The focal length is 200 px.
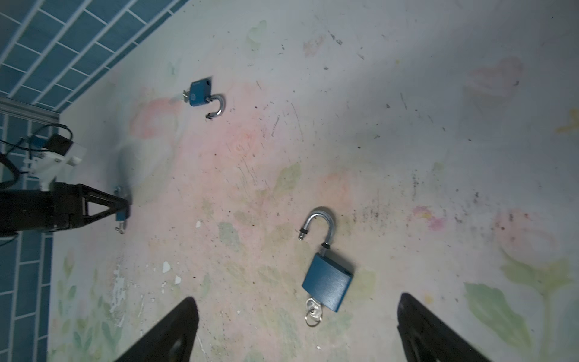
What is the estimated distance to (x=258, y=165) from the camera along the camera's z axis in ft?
0.930

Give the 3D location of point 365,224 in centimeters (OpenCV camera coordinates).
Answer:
(7.6, 3.5, 21.7)

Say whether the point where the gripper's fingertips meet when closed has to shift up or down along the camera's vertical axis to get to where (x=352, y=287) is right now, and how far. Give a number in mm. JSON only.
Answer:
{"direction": "down", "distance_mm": 46}

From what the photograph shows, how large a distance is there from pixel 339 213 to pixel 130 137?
469 mm

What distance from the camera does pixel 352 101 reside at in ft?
0.773

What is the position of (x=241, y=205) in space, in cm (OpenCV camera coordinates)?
(-7.6, 2.1, 29.1)

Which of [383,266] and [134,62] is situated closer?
[383,266]

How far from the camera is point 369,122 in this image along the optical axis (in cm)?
22.5

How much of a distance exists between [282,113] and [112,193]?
0.432m

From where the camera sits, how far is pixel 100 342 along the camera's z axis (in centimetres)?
41.3

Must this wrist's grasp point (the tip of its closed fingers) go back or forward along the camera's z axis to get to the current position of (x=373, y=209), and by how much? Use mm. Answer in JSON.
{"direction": "forward", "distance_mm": 121}

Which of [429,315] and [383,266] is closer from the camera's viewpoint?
[429,315]

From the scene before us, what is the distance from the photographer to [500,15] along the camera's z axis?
0.185 m

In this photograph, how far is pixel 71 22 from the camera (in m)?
0.410

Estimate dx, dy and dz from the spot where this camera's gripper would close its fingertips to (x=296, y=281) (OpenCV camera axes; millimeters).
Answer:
(3, 52, 150)

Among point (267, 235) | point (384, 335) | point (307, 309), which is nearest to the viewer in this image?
point (384, 335)

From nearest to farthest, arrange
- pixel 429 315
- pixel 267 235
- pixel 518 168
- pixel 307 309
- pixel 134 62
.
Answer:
pixel 429 315 → pixel 518 168 → pixel 307 309 → pixel 267 235 → pixel 134 62

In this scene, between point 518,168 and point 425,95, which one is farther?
point 425,95

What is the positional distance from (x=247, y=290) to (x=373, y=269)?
0.164 meters

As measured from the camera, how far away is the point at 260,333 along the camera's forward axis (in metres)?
0.259

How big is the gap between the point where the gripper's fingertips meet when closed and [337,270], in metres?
0.127

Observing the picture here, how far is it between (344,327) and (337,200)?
0.127 meters

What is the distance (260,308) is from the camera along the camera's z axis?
0.262 m

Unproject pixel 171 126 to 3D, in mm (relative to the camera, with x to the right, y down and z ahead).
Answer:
(-229, -109, 378)

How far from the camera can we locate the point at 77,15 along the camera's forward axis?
1.311ft

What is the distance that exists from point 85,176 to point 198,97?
419 millimetres

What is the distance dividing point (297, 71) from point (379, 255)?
0.770 feet
